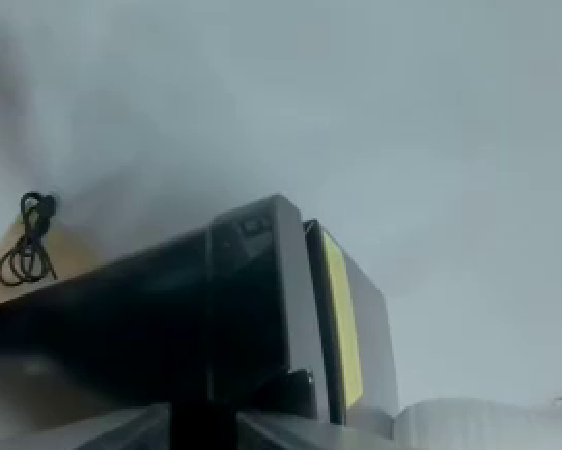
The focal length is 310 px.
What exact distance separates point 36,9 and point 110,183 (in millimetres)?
275

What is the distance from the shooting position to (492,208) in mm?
486

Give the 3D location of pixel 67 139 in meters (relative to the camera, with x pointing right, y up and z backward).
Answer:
(-0.308, 0.135, -0.389)

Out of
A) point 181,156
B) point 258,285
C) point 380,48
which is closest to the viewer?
point 258,285

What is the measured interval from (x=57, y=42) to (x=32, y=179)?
268mm

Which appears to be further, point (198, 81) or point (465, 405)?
point (198, 81)

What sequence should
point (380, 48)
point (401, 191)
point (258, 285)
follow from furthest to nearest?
point (401, 191) → point (380, 48) → point (258, 285)

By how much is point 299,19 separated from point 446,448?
435 mm

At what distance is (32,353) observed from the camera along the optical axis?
14.6 centimetres

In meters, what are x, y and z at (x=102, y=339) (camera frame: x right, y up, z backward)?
(-0.084, -0.055, -0.128)

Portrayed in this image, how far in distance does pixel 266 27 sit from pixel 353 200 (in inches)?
10.59

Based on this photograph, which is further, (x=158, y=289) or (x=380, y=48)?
(x=380, y=48)

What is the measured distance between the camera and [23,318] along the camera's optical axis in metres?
0.16

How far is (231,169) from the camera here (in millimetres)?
439

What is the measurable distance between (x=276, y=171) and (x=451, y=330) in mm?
687

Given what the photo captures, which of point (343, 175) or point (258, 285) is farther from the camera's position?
point (343, 175)

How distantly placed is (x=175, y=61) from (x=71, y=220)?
0.39 metres

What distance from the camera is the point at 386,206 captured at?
48.9cm

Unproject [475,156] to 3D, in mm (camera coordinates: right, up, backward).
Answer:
(270, 95, -418)

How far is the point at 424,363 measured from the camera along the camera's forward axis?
3.245 feet

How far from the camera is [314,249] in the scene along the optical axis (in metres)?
0.15

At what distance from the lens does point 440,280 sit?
63.2 cm

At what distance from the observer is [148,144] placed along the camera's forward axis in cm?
40.5
